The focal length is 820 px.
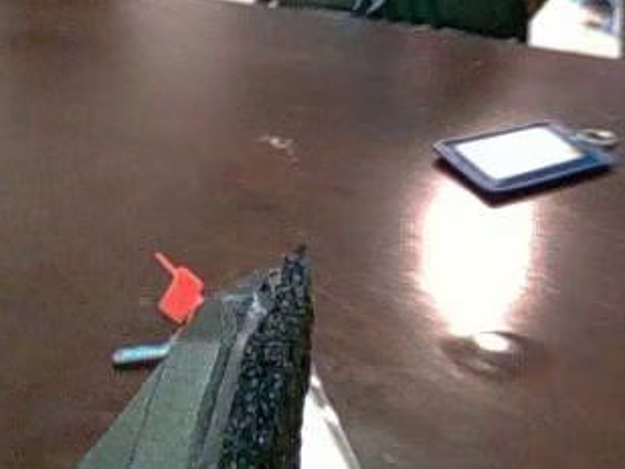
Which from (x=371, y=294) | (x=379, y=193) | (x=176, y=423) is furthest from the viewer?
(x=379, y=193)

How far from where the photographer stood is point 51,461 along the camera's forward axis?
33.0 centimetres

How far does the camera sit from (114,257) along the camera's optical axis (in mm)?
445

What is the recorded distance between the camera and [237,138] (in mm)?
563

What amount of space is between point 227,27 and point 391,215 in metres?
0.37

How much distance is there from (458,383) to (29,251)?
0.24 meters

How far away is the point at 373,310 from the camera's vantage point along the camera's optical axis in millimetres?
402

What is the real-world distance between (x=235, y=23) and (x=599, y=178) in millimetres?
410

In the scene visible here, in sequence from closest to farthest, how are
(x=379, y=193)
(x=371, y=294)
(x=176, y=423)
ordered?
(x=176, y=423) → (x=371, y=294) → (x=379, y=193)

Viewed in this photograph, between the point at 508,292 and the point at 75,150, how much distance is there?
0.30 meters

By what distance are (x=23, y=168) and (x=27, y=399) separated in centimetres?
21.1

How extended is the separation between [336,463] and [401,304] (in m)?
0.10

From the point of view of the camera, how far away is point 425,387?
1.171 feet

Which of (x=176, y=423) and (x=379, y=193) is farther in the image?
(x=379, y=193)

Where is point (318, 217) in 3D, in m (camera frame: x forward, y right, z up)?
(0.476, 0.005, 0.010)

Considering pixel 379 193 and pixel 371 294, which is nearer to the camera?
pixel 371 294

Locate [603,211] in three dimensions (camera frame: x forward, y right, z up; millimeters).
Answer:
(477, 175, 14)

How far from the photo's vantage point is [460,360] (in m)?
0.37

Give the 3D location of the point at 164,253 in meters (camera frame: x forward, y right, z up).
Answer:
(0.448, -0.077, -0.010)

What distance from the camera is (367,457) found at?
0.33 metres

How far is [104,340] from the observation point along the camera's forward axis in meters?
0.39

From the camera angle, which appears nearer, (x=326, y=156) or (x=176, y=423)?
(x=176, y=423)

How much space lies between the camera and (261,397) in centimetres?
8.8
